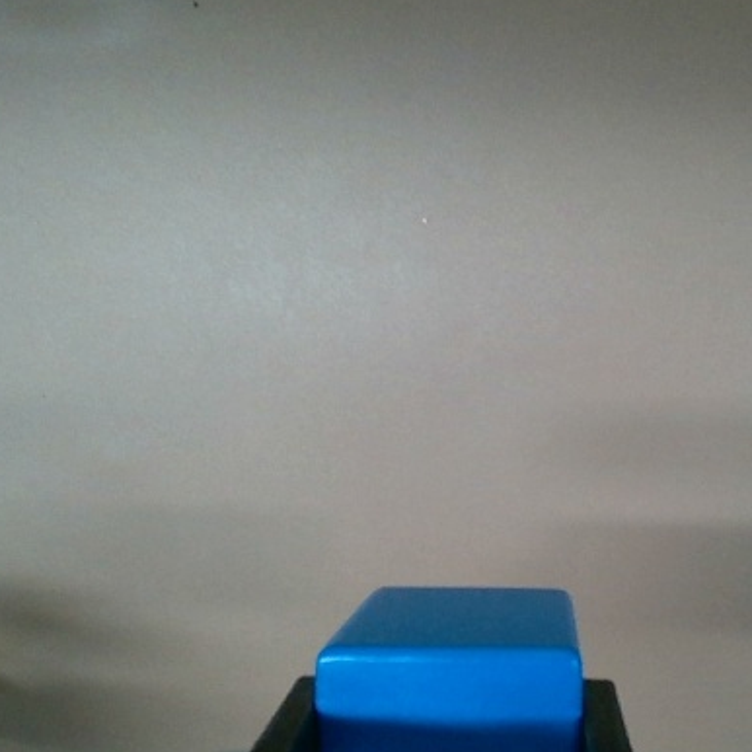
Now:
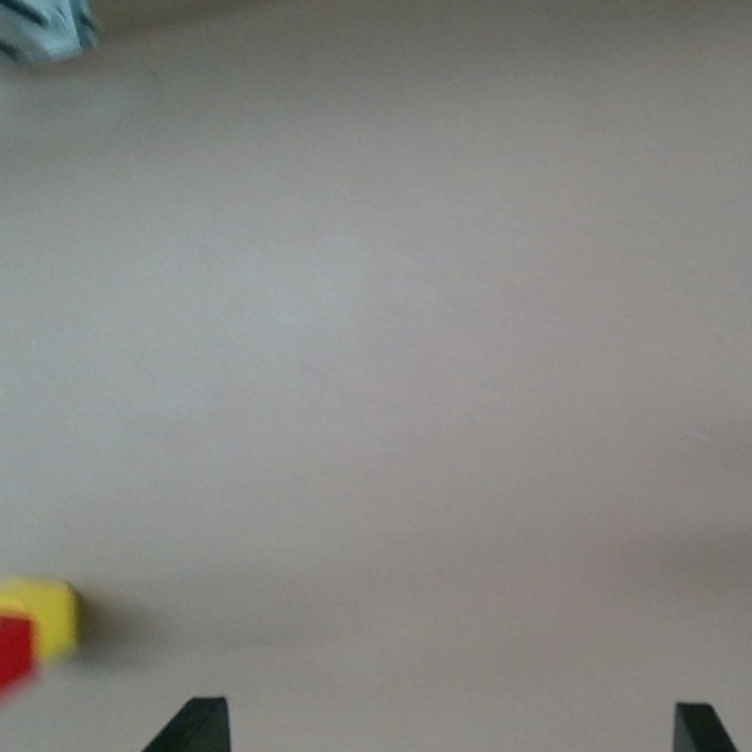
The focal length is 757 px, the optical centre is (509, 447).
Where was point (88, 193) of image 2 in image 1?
[73, 137]
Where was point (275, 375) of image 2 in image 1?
[282, 437]
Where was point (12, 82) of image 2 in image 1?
out of view
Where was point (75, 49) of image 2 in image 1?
out of view
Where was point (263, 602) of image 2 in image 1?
[204, 721]
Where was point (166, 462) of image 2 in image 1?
[110, 517]
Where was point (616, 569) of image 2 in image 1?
out of view
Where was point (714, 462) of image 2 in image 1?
out of view
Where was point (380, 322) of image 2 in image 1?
[440, 402]
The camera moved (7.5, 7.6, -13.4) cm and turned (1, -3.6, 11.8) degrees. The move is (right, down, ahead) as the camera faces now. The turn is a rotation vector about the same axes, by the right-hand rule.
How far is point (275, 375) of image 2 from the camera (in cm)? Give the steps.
Same point in image 1: (282, 437)
Lens distortion: small
With the camera's turn undone = (282, 437) rotated by (-1, 3.6, -11.8) degrees = (337, 491)
Disparity in y = 491 − 375 = 116 px
Pixels from centre = 491 − 447 = 44 px
Depth = (focal length × move down − pixels from centre × move ahead) / disparity = (757 × 7.6 − 44 × (-13.4)) / 116 = (5753.2 − (-589.6)) / 116 = 6342.8 / 116 = 54.7 cm
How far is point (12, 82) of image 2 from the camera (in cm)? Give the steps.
Same point in image 1: out of view, so can't triangulate
Depth by eye ≈ 52.7 cm
